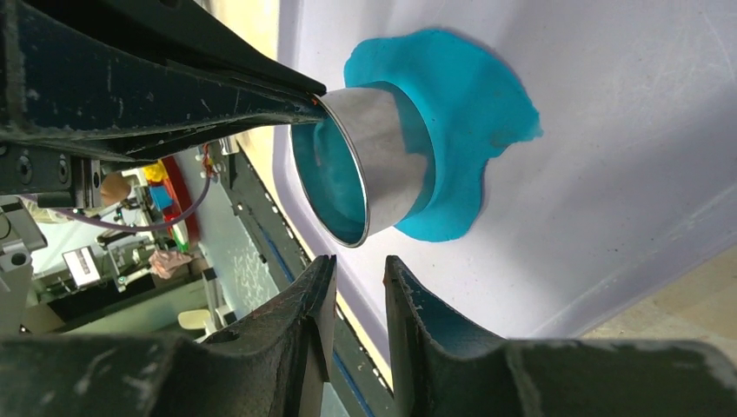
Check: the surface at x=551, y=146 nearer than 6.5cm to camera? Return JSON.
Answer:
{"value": false}
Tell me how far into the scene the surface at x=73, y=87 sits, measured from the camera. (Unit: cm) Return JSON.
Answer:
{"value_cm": 7}
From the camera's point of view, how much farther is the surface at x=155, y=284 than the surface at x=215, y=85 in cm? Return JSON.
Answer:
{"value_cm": 370}
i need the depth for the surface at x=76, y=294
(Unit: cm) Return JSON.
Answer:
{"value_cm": 363}
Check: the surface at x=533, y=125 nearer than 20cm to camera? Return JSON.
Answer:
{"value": true}
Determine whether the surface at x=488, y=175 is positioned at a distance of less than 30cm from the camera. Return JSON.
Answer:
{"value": true}
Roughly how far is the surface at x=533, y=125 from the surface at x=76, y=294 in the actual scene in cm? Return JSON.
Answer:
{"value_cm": 463}
